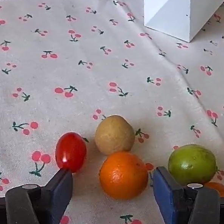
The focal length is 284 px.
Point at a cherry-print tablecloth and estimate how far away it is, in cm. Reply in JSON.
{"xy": [9, 86], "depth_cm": 20.7}
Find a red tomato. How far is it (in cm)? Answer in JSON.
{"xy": [70, 151], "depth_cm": 16.9}
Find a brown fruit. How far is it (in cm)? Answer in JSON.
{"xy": [115, 134], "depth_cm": 17.7}
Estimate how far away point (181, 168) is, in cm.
17.8
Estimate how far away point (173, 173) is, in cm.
18.1
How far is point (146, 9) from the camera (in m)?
0.315
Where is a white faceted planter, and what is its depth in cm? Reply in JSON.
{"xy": [181, 3], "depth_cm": 27.6}
